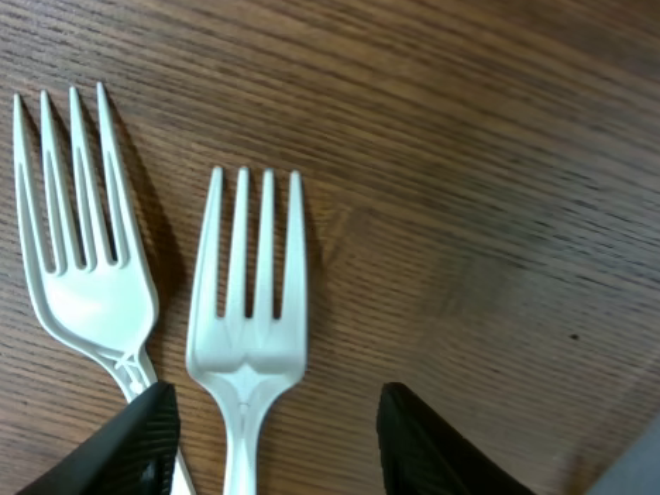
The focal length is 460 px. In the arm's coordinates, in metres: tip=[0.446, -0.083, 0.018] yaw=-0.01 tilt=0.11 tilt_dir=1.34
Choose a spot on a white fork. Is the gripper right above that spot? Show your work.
White fork: at (246, 354)
Going straight down, the gripper lands at: (276, 349)
Error right in the picture ≈ -0.007 m
Error up in the picture ≈ -0.001 m
Picture right, in the arm's axes = (cos(yaw), sin(yaw)) = (cos(-0.01), sin(-0.01)) = (1.000, -0.010)
Picture up, in the arm's axes = (-sin(yaw), cos(yaw)) = (0.010, 1.000)
Move = error right · picture right + error up · picture up = -0.007 · (1.000, -0.010) + (-0.001) · (0.010, 1.000) = (-0.007, -0.001) m
Goal = tip + move = (0.446, -0.083) + (-0.007, -0.001) = (0.439, -0.084) m
Distance to move = √((-0.007)² + (-0.001)²) = 0.007 m
Lined up (within 0.02 m)? 0.007 < 0.02, so yes
